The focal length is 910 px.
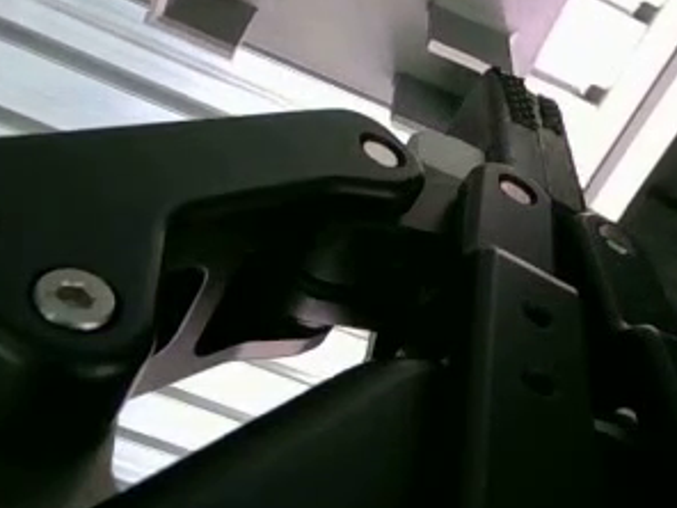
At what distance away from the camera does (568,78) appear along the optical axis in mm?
363

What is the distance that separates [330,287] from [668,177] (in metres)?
1.312

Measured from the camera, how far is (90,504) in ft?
0.250

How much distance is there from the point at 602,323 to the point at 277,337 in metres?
0.040

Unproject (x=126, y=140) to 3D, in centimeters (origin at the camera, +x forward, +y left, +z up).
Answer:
(9.8, 2.2, 1.2)

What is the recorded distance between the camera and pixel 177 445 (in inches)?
19.91

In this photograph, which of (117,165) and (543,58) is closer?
(117,165)

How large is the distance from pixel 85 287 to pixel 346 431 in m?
0.025

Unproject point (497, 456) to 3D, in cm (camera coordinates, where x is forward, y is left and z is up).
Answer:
(7.4, -1.3, -1.6)

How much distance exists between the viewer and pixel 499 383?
8.2 cm

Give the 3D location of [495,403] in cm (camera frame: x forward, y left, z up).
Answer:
(7.9, -1.4, -1.3)

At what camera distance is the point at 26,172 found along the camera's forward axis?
0.088 meters

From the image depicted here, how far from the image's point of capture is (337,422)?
0.081 m

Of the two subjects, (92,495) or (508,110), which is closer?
(92,495)

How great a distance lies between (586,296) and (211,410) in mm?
395

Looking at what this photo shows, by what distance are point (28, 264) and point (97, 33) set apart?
319 mm

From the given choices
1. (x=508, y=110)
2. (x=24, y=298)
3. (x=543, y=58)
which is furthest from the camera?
(x=543, y=58)

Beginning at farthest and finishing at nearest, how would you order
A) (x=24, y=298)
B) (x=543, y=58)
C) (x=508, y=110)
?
(x=543, y=58) > (x=508, y=110) > (x=24, y=298)

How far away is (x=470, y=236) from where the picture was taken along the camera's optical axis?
0.109m

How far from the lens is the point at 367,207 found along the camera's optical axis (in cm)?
11.2

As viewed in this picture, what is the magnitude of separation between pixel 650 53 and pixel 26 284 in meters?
0.325

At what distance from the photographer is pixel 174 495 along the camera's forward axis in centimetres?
6.9
